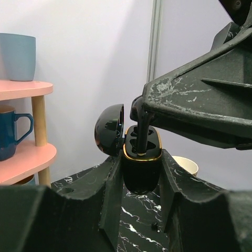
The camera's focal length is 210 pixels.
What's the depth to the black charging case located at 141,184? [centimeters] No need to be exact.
approximately 12 cm

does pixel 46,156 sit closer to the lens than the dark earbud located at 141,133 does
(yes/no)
no

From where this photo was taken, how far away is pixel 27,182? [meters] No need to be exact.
approximately 0.48 m

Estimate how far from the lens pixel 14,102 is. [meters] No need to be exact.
approximately 0.58 m

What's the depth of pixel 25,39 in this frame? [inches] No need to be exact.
approximately 19 in

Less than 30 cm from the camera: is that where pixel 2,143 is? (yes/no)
no

